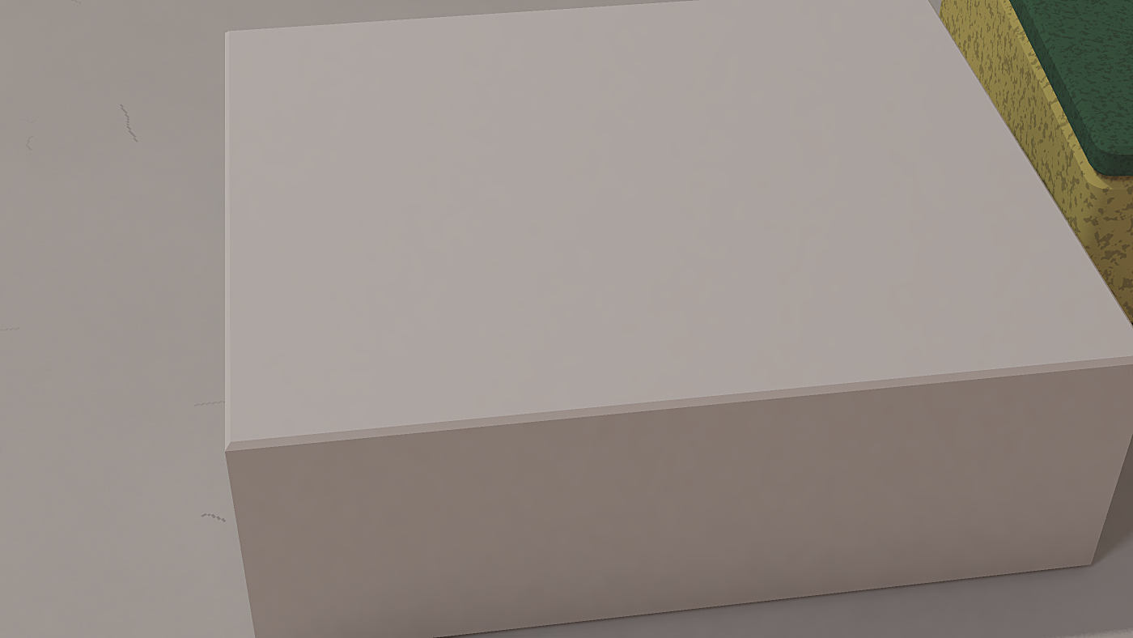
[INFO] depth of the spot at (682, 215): 254 mm
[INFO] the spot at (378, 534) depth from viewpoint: 230 mm
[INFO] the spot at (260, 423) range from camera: 219 mm
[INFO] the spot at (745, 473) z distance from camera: 233 mm
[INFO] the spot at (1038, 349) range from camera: 232 mm
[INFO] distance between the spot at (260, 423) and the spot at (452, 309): 33 mm
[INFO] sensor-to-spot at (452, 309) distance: 237 mm
